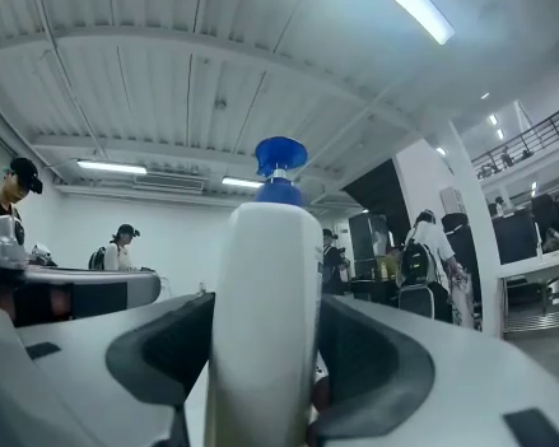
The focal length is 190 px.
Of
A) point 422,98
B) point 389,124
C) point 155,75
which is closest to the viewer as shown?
point 155,75

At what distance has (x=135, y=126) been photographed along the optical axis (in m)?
1.912

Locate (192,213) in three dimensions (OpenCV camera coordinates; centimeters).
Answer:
(-178.5, -18.5, 371.3)

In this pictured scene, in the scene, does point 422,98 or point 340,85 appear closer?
point 340,85

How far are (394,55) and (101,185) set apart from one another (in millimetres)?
4913

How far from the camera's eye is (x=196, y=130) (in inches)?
86.32

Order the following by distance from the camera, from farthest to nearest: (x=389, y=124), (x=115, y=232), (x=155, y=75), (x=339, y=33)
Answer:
(x=115, y=232), (x=389, y=124), (x=155, y=75), (x=339, y=33)

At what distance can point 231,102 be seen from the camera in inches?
71.82

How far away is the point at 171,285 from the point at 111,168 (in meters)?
2.294

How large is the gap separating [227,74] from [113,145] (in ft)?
6.420

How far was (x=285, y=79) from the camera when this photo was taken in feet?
5.249

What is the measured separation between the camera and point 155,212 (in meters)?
3.397

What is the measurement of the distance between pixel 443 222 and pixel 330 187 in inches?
83.82

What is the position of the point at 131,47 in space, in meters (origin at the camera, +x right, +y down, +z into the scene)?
(-1.295, -1.501, 0.967)

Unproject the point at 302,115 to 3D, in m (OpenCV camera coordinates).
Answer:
(0.296, -1.328, 2.115)

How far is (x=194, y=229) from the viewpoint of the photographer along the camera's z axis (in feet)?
12.014

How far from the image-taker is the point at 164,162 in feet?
9.177

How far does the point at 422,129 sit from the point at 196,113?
2894 mm

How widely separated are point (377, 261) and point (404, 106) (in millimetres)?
2192

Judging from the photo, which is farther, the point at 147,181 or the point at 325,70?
the point at 147,181

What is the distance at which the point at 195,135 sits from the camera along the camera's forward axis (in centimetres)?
228.4

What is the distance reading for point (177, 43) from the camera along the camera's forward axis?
940 millimetres
